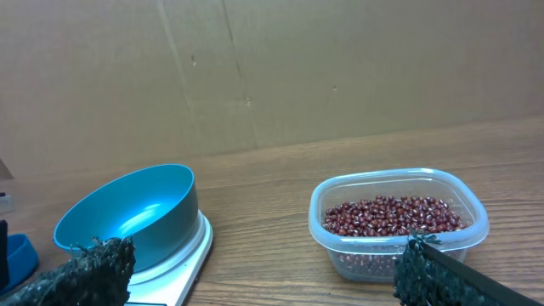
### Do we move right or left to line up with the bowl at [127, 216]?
left

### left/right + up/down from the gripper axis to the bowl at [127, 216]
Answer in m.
0.212 meters left and 0.184 meters down

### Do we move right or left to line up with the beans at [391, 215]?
right

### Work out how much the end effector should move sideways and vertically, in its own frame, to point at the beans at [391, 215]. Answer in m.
0.132 meters right and 0.117 meters down

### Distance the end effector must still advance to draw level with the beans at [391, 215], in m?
0.173 meters

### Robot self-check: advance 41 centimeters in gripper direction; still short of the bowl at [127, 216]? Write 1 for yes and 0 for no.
0

